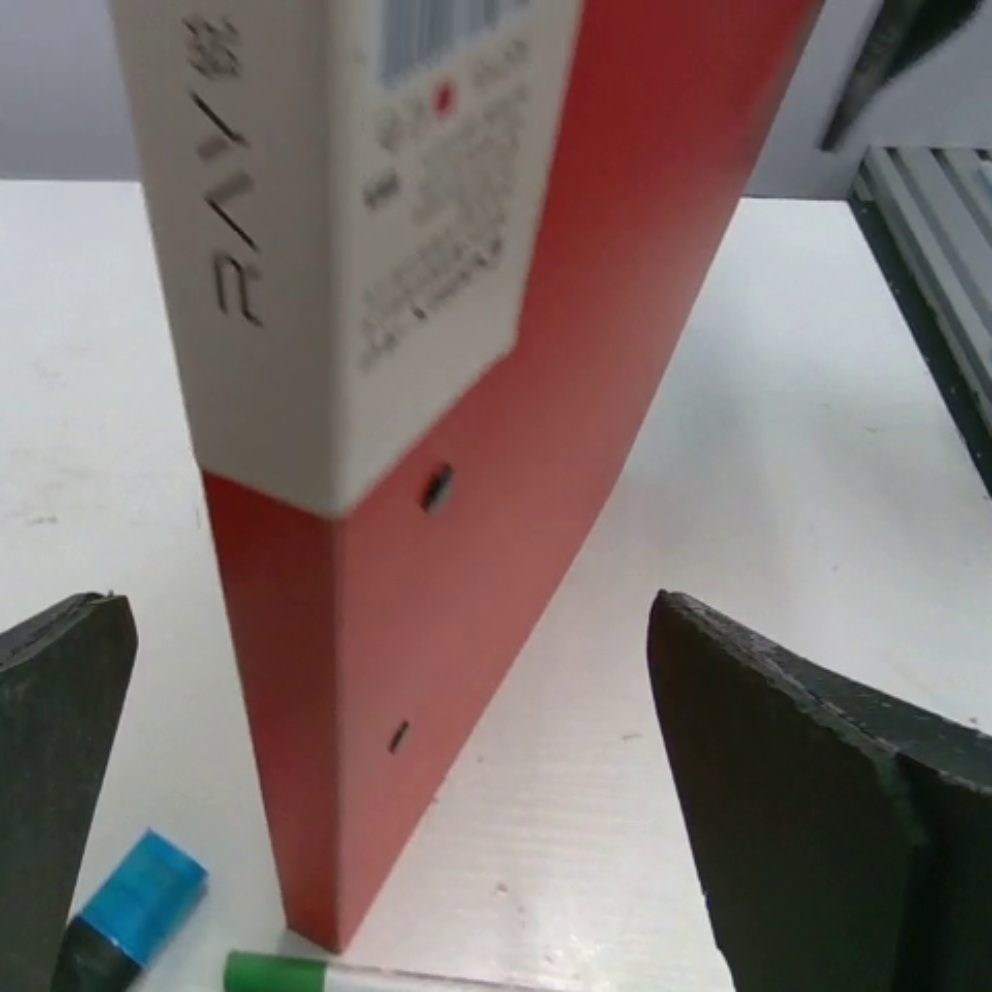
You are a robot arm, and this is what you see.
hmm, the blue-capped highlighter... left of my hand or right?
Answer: Left
